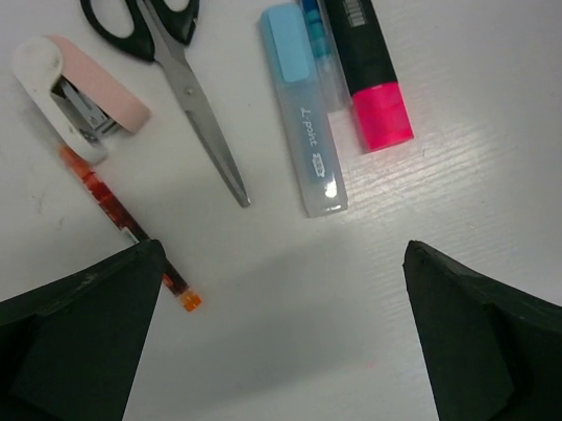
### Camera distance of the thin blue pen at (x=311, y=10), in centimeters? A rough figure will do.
22 cm

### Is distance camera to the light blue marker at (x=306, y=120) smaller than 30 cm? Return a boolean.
True

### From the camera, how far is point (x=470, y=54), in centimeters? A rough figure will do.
23 cm

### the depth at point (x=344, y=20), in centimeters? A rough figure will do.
21 cm

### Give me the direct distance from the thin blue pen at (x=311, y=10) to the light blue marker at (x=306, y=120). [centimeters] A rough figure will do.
6 cm

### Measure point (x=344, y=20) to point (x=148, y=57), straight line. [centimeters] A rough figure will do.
11 cm

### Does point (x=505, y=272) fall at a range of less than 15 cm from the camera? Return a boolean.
False

